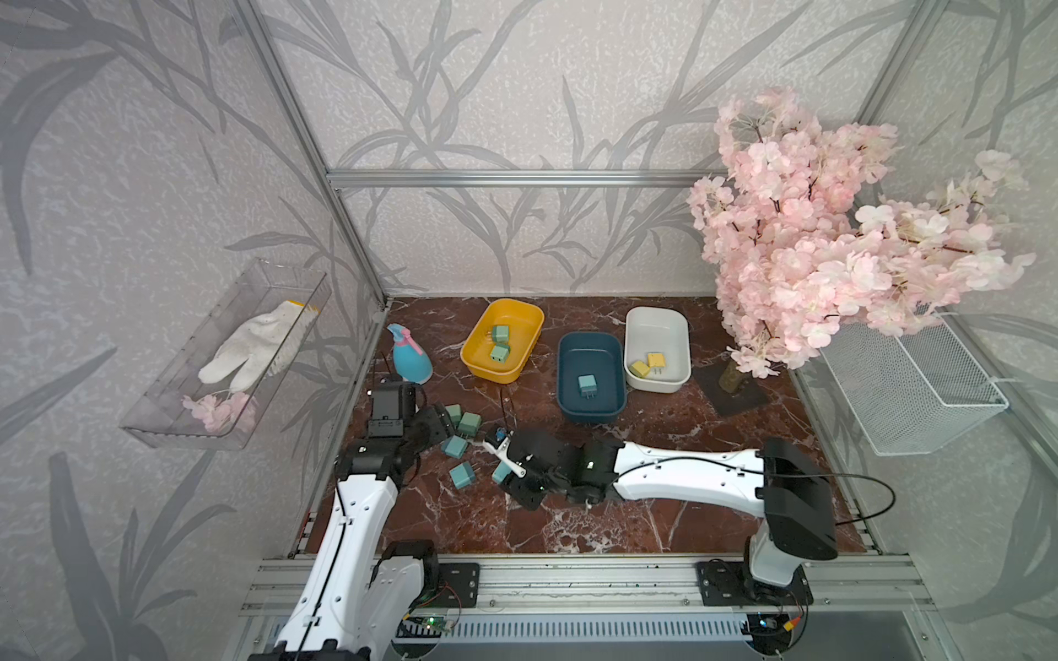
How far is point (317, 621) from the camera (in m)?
0.398
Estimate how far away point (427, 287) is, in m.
1.253
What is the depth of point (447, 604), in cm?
72.7
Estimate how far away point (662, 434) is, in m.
0.951
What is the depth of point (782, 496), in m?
0.429
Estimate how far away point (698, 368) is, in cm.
107.7
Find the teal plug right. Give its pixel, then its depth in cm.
(587, 385), 99.9 cm
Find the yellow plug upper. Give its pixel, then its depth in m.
(657, 361), 1.051 m
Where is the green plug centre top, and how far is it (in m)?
(499, 353), 1.064 m
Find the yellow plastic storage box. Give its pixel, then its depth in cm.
(497, 348), 108.0 cm
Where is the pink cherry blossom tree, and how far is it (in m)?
(798, 256), 0.535 m
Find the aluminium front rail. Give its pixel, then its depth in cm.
(843, 585), 76.6 cm
